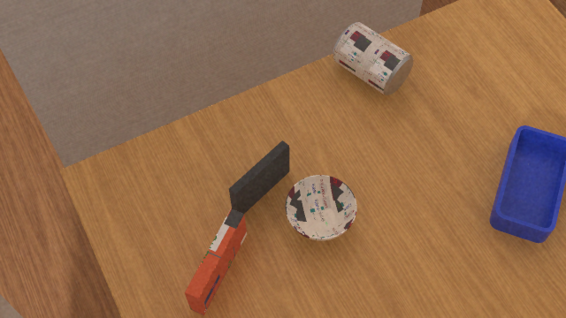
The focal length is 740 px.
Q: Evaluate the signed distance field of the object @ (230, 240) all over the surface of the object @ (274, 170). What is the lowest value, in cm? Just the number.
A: 1.7
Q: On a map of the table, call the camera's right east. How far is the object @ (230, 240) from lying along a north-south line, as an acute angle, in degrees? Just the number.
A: 26
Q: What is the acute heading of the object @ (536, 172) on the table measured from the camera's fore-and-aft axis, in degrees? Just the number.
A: 22
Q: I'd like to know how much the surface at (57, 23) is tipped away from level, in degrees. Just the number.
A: 90
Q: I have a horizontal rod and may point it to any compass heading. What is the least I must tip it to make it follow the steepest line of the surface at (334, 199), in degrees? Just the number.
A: 45
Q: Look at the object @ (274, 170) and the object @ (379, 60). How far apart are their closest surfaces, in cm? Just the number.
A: 18.9
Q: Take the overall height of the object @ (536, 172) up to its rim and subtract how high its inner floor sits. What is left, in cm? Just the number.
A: 3.2
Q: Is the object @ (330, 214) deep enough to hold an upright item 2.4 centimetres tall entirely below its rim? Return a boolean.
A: true
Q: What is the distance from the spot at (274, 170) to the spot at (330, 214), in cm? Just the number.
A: 10.3
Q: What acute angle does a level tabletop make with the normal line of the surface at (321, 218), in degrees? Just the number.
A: 90
